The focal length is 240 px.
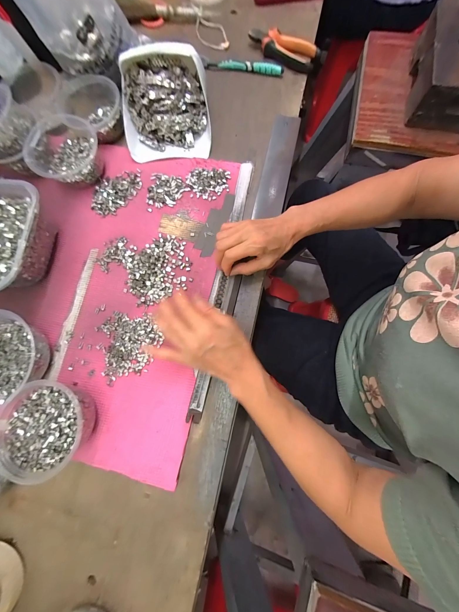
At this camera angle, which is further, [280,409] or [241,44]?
[241,44]

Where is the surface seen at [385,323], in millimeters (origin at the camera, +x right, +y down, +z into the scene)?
(213, 22, 315)

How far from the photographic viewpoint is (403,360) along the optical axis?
0.254 m

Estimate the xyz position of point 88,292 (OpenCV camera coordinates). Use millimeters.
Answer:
(-233, -24, 404)

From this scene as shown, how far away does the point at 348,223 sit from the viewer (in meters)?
0.360

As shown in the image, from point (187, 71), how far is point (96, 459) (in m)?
0.656

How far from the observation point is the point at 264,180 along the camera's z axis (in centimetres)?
41.7

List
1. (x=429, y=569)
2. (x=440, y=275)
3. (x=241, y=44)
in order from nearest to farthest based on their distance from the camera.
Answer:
(x=429, y=569), (x=440, y=275), (x=241, y=44)

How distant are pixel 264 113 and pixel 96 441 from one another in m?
0.628

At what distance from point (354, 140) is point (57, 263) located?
2.019 ft

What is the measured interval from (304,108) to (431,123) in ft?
3.116

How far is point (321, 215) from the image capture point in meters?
0.339

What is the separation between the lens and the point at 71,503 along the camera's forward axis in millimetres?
362

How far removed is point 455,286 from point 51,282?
560mm

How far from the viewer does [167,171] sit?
0.422 m

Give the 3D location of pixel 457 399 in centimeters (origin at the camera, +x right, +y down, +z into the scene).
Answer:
(19.2, 7.8, 19.5)

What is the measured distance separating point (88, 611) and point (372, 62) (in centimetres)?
106.7

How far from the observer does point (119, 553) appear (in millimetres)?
343

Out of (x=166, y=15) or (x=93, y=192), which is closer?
(x=93, y=192)

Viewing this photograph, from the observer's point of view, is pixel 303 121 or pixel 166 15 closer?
pixel 166 15

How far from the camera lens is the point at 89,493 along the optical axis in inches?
14.19

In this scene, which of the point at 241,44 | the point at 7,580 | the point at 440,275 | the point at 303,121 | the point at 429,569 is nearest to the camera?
the point at 429,569

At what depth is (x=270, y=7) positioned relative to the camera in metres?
0.489
